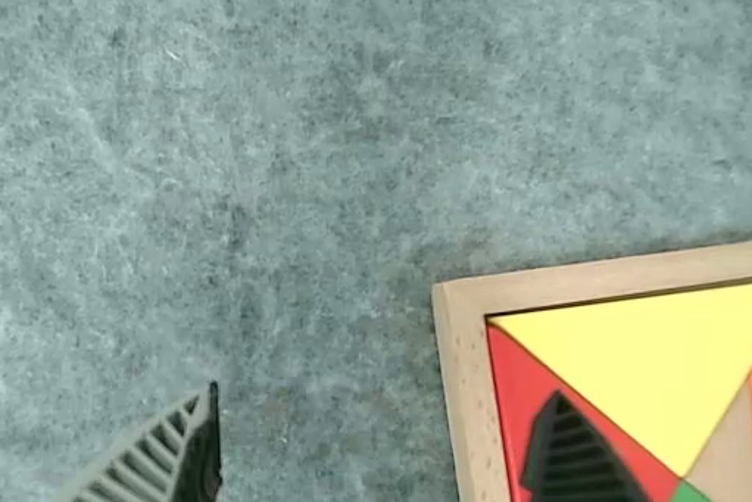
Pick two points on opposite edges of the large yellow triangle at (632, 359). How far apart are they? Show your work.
True size: about 3.9 cm
Edges: (625, 301), (643, 446)
Size in pixels = sqrt((643 - 625)^2 + (446 - 301)^2) = 146 px
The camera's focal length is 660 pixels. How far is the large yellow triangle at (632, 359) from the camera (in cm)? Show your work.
Depth = focal length * true size / size in pixels = 660 * 3.9 / 146 = 17.6 cm
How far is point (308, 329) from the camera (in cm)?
17.0
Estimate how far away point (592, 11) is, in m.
0.192
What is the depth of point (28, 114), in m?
0.160
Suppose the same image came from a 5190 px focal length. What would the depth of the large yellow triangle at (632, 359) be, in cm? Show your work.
Depth = focal length * true size / size in pixels = 5190 * 3.9 / 146 = 138.6 cm
